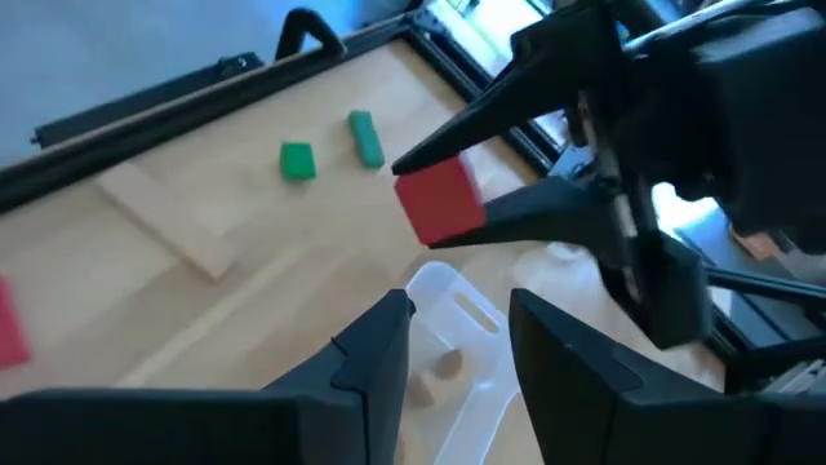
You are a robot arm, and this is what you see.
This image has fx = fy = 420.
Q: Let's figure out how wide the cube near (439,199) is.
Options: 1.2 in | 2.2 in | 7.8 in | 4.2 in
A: 1.2 in
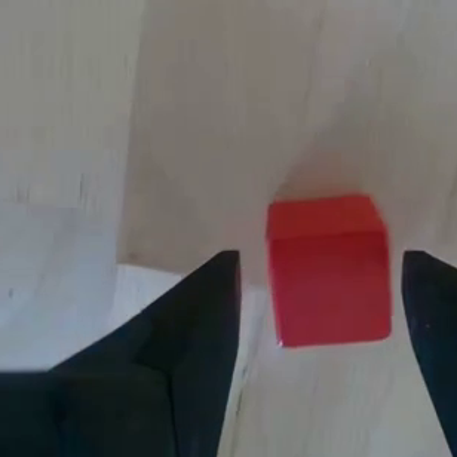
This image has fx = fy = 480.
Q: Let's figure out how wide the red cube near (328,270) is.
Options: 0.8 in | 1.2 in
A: 1.2 in
